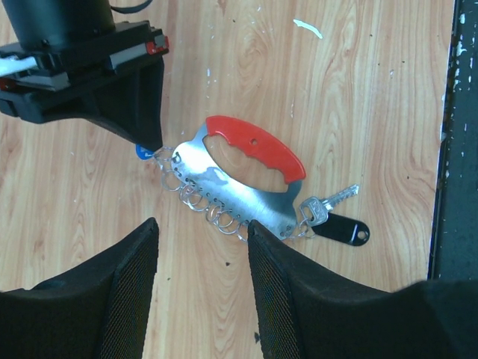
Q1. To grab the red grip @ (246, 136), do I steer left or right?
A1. Right for the red grip @ (246, 136).

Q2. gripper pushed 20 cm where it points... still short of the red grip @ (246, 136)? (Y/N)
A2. N

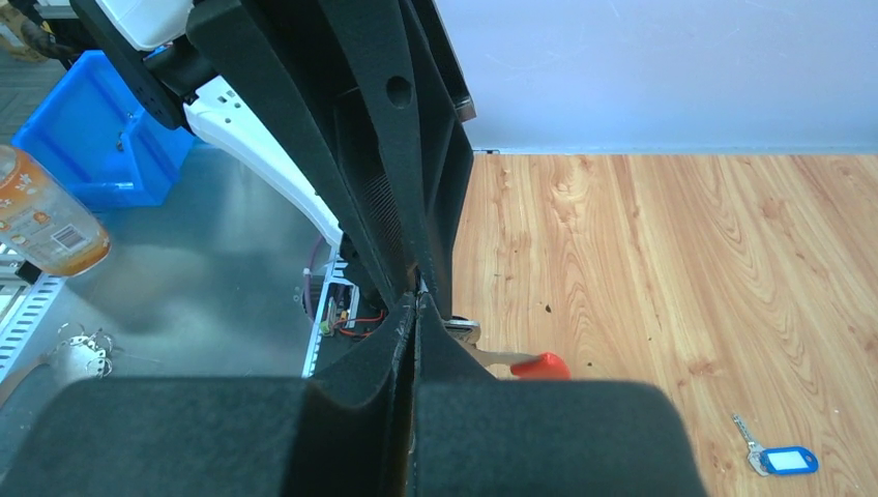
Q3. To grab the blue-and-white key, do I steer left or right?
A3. Right for the blue-and-white key.

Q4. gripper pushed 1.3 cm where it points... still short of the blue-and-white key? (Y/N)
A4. Y

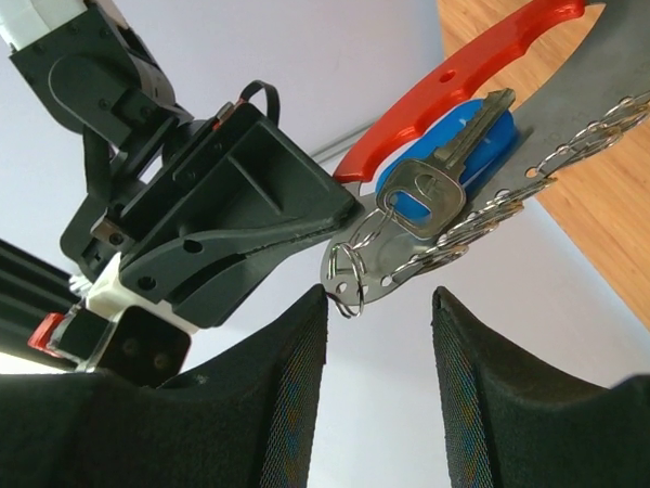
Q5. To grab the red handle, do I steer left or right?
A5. Right for the red handle.

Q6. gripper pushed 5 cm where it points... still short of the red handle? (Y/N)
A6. Y

